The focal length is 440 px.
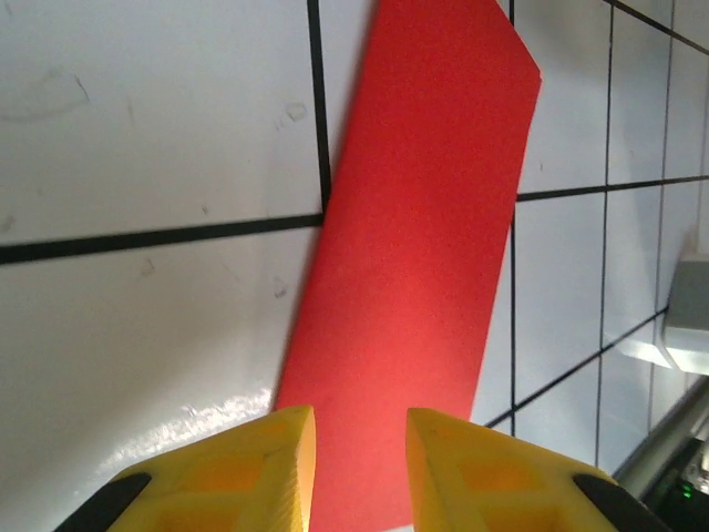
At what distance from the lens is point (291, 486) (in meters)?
0.06

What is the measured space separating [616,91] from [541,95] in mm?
87

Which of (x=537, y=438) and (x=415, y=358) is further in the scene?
(x=537, y=438)

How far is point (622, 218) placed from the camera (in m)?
0.27

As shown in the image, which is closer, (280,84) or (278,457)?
(278,457)

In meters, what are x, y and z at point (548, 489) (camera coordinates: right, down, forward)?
(0.027, 0.031, 0.061)

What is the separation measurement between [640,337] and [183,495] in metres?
0.35

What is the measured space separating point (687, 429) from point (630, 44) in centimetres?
37.7

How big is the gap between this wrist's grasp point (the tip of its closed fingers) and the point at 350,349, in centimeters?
4.7

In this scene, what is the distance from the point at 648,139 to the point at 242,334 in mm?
303

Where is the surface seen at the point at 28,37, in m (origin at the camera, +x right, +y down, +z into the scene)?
(-0.061, -0.044, 0.082)

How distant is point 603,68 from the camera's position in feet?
0.78

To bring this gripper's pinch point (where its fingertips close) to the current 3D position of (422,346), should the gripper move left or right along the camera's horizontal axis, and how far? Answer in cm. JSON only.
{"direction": "right", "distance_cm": 2.4}

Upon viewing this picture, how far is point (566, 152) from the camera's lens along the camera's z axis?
0.22 meters

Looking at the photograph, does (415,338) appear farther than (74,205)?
Yes

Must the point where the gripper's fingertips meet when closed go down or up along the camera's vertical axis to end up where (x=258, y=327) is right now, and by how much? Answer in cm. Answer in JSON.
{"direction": "up", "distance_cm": 1.8}

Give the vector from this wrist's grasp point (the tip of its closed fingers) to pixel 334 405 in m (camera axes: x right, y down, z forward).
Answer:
(-0.007, 0.009, 0.044)

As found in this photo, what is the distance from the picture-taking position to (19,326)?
0.09 metres

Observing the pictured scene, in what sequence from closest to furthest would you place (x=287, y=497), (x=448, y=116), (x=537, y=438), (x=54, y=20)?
(x=287, y=497) → (x=54, y=20) → (x=448, y=116) → (x=537, y=438)

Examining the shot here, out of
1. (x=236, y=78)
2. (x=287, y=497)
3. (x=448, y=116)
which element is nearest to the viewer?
(x=287, y=497)

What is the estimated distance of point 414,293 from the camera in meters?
0.16

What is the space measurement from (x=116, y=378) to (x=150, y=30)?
77 millimetres

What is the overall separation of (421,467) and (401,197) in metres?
0.09

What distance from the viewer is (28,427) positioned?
0.09 metres

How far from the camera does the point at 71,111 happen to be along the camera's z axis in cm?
8.7

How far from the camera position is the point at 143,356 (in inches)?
3.95

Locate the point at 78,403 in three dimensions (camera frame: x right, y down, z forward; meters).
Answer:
(-0.059, 0.029, 0.093)
